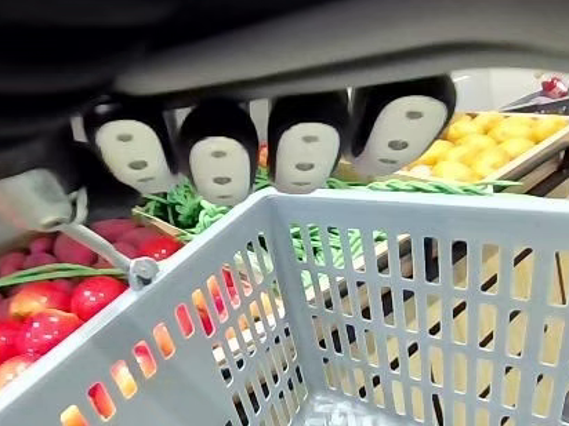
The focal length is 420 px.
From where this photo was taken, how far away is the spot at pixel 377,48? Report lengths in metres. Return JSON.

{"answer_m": 0.06}

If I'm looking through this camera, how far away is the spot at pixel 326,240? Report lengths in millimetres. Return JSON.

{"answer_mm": 290}

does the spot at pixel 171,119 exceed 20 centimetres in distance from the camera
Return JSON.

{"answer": false}

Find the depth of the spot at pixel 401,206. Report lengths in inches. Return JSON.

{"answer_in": 10}

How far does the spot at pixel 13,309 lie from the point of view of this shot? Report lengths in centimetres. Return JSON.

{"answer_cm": 49}

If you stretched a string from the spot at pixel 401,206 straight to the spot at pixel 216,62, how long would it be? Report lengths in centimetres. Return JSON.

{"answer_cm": 21}

